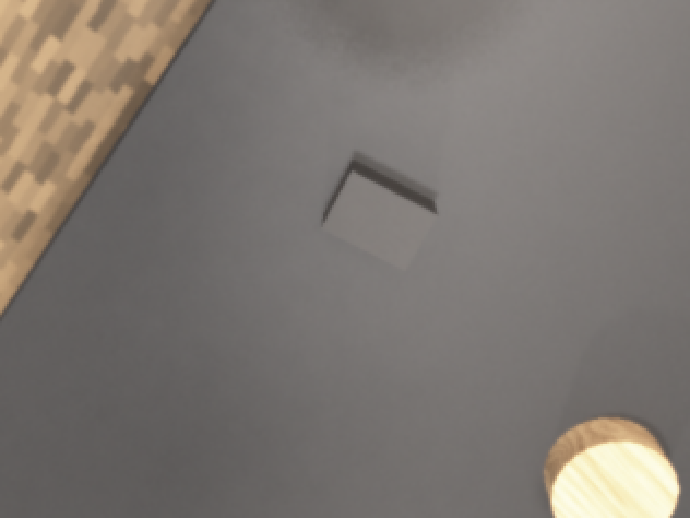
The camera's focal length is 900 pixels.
Input: The block @ <378, 215> from the point at <228, 514>, distance?
Output: 0.170 metres
Input: What depth would a depth sensor at the camera report for the block @ <378, 215>?
Output: 0.350 metres
Input: Is the point at <110, 199> more in the foreground than the point at <55, 224>?
Output: yes
Input: How far does the cylinder @ <610, 481> sit from the point at <116, 486>?
Output: 0.225 metres
Input: How far is the point at <228, 514> from me, looking through this camera?
Output: 0.422 metres
Input: Say the depth of the cylinder @ <610, 481>.
Output: 0.387 metres
Input: In the actual world, the point at <55, 224> is how far from the point at <110, 199>?
Output: 0.799 metres
